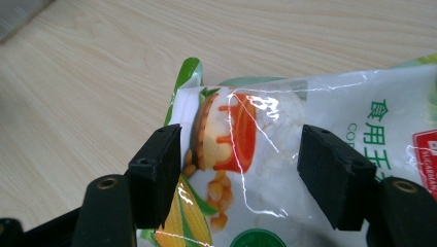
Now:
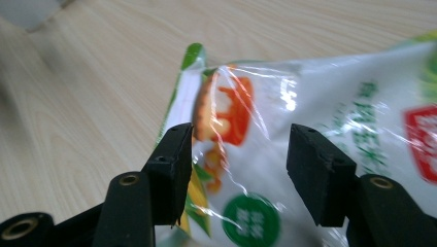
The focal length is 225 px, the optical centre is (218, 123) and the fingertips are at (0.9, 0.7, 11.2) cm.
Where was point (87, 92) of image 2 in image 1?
[25, 131]
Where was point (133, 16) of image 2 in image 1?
[74, 49]
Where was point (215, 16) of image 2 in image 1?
[154, 44]
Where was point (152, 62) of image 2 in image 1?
[93, 94]
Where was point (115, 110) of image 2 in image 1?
[56, 149]
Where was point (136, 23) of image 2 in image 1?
[77, 55]
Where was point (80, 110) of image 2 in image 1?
[18, 151]
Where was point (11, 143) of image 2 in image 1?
out of view
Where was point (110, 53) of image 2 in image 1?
[51, 88]
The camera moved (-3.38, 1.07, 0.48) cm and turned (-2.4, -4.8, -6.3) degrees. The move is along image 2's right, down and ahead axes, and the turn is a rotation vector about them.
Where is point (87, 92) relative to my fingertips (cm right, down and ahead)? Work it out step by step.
Same point in image 1: (25, 131)
Lens distortion: small
Without the rotation = (25, 131) rotated by (2.4, 4.8, 6.3) degrees = (56, 102)
Shift in x = 56 - 87 = -31 px
Pixels from centre = 56 - 218 = -162 px
Depth = (focal length * move right - pixels from centre * move ahead) / shift = (225 * (-3.38) - (-162) * 0.48) / (-31) = (-760.5 - (-77.76)) / (-31) = -682.74 / (-31) = 22.0 cm
Right of the camera = (x - centre x) * depth / focal length = (87 - 218) * 22.0 / 225 = -12.8 cm
Down from the camera = (y - centre y) * depth / focal length = (92 - 123) * 22.0 / 225 = -3.0 cm
Offset = (right, down, depth) - fingertips = (-12.8, -3.0, 22.0) - (0.9, 0.7, 11.2) = (-13.7, -3.7, 10.8) cm
Between the fingers? no
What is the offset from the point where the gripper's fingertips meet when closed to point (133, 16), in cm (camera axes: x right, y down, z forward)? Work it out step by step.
Same point in image 1: (74, 49)
Lens distortion: small
Without the rotation = (74, 49) rotated by (2.4, 4.8, 6.3) degrees = (106, 28)
Shift in x = 106 - 133 = -27 px
Pixels from centre = 106 - 218 = -112 px
Depth = (focal length * move right - pixels from centre * move ahead) / shift = (225 * (-3.38) - (-112) * 0.48) / (-27) = (-760.5 - (-53.76)) / (-27) = -706.74 / (-27) = 26.2 cm
Right of the camera = (x - centre x) * depth / focal length = (133 - 218) * 26.2 / 225 = -9.9 cm
Down from the camera = (y - centre y) * depth / focal length = (16 - 123) * 26.2 / 225 = -12.5 cm
Offset = (right, down, depth) - fingertips = (-9.9, -12.5, 26.2) - (0.9, 0.7, 11.2) = (-10.8, -13.2, 15.0) cm
Between the fingers? no
